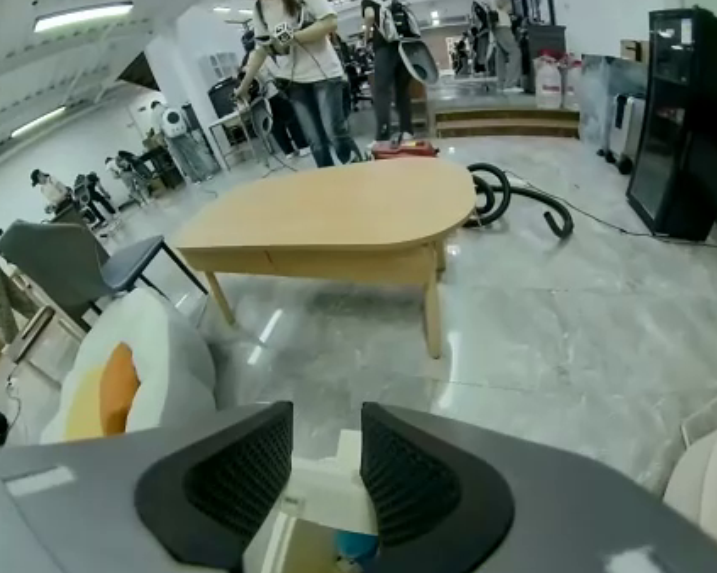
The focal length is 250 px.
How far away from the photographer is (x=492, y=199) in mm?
1102

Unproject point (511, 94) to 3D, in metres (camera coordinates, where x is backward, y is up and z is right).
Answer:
(-2.483, 2.299, 1.919)

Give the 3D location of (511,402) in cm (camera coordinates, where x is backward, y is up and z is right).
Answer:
(-62.4, -31.2, 42.0)

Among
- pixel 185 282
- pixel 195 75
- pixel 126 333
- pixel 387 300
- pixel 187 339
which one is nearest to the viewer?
pixel 187 339

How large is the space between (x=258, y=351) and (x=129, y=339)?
0.455 metres

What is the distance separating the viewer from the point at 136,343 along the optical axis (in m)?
0.541

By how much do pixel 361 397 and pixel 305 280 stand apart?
619mm

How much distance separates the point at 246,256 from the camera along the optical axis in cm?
66.3

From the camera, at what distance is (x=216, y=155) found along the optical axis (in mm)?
3458

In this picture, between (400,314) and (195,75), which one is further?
(195,75)

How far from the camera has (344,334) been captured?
2.944 ft

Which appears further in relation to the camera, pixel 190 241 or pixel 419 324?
pixel 419 324

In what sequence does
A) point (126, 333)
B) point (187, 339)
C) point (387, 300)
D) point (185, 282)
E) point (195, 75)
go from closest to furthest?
point (187, 339) → point (126, 333) → point (387, 300) → point (185, 282) → point (195, 75)

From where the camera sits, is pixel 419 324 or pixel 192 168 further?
pixel 192 168

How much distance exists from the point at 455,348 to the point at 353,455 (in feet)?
1.937

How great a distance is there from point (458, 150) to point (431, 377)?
6.758ft

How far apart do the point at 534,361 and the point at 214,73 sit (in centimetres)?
593.5

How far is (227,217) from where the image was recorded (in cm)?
75.9

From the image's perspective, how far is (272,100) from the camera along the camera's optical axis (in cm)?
250.0

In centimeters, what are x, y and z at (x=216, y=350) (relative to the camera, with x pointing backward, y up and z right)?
(-94.8, -27.0, -58.8)

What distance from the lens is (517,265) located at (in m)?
0.968

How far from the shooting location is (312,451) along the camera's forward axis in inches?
24.48

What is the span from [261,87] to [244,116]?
872 millimetres
